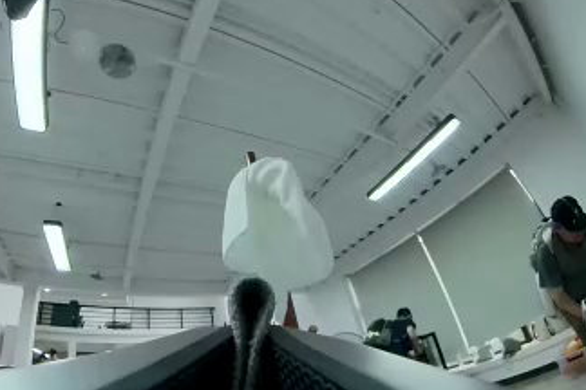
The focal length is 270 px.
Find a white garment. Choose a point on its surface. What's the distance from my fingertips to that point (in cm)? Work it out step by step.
Where the fingertips would meet: at (237, 325), depth ~ 10.7 cm
White garment: at (275, 224), depth ~ 55.4 cm
Forward = object depth - fingertip depth = 55.4 - 10.7 = 44.7 cm
Right of the fingertips ~ 5.0 cm
Down from the fingertips ~ 0.4 cm
Total distance = sqrt(forward**2 + right**2 + down**2) = sqrt(44.7**2 + 5.0**2 + 0.4**2) = 45.0 cm
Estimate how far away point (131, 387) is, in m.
0.062
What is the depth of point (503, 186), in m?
2.870
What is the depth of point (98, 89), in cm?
167.2
